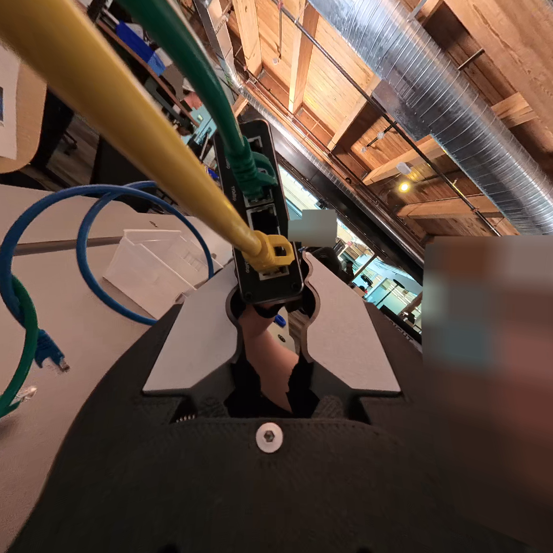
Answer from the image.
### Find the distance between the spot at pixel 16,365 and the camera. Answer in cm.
23.8 cm.

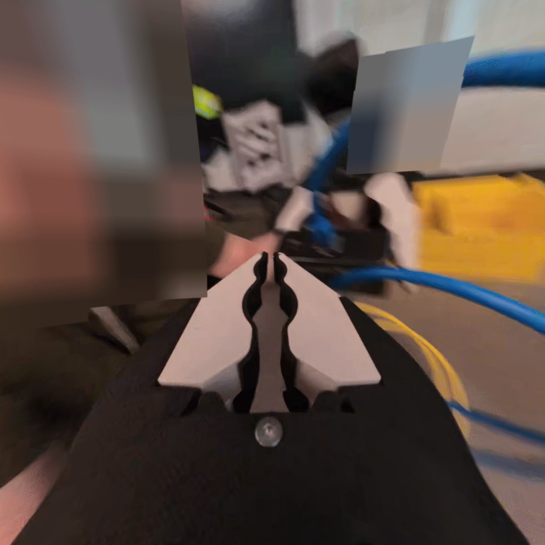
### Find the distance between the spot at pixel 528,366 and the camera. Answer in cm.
29.0 cm.

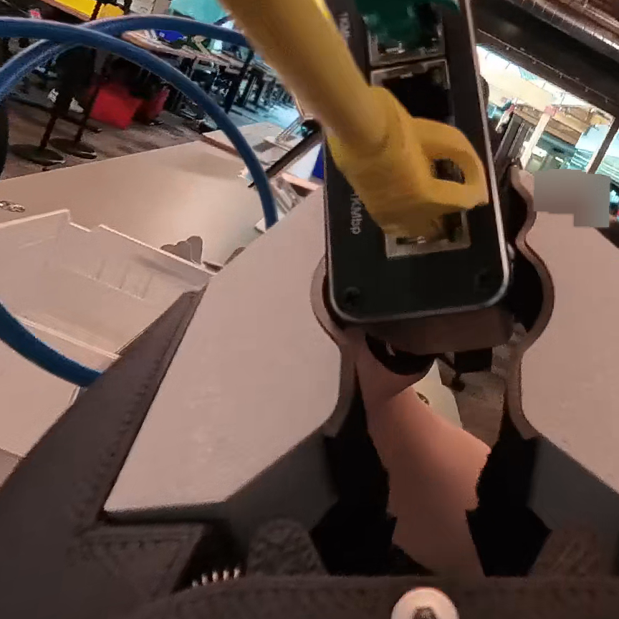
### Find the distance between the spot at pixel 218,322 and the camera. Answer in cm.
9.5 cm.

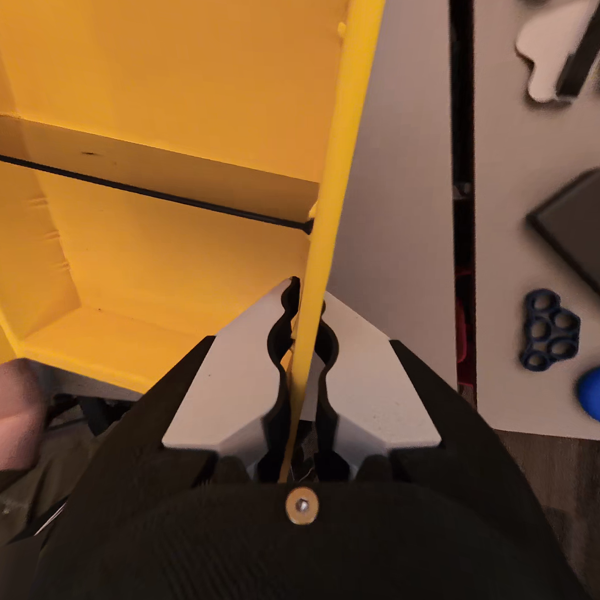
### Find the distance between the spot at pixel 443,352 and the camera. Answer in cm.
29.8 cm.

